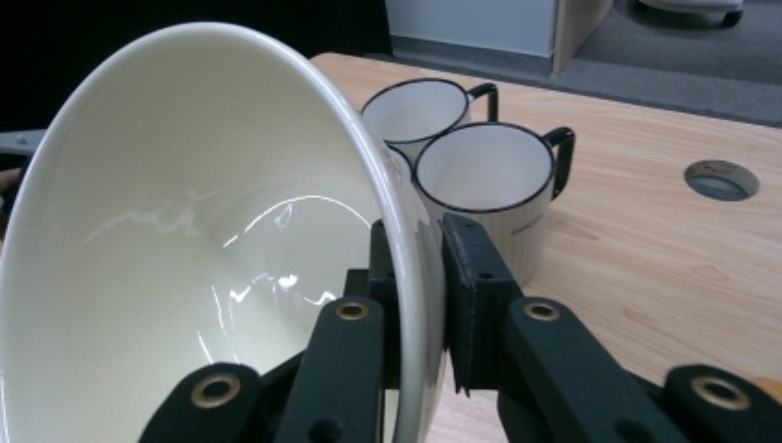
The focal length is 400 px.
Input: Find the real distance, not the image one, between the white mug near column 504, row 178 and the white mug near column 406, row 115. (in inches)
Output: Close to 4.4 in.
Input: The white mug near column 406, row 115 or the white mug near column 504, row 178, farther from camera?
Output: The white mug near column 406, row 115 lies farther out.
